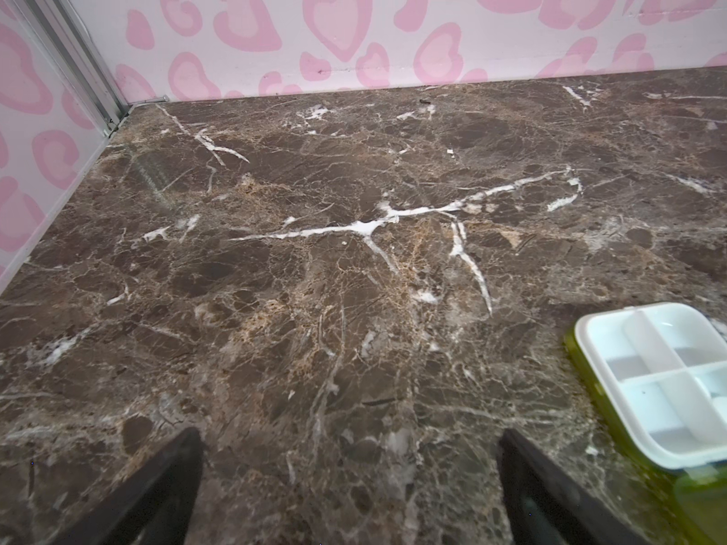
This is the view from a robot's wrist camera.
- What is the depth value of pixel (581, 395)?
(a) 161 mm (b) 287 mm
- (a)
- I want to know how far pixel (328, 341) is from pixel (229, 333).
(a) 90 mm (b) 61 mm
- (b)
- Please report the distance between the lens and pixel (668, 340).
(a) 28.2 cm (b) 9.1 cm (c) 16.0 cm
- (c)
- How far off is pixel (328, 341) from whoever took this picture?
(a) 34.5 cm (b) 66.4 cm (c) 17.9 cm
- (c)
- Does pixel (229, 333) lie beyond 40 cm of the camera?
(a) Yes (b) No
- (b)
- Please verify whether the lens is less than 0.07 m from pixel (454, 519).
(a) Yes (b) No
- (b)
